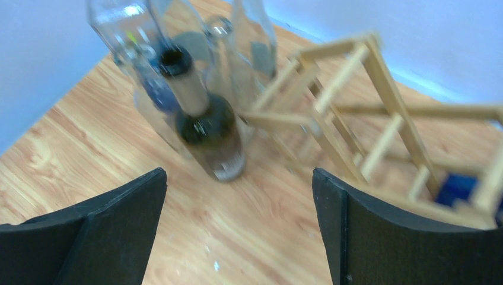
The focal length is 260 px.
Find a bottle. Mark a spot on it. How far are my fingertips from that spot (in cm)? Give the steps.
Where the fingertips would meet: at (238, 174), depth ≈ 14.9 cm
Bottle: at (204, 119), depth ≈ 27.1 cm
Forward = object depth − fingertip depth = 27.1 − 14.9 = 12.2 cm
Right of the fingertips ≈ -4.1 cm
Down from the fingertips ≈ -4.3 cm
Straight-line distance = √(forward² + right² + down²) = √(12.2² + (-4.1)² + (-4.3)²) = 13.6 cm
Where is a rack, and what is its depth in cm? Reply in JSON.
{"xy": [274, 115], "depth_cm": 26.4}
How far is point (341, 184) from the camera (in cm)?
11.4
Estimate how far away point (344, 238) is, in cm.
10.0
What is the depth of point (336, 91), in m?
0.244
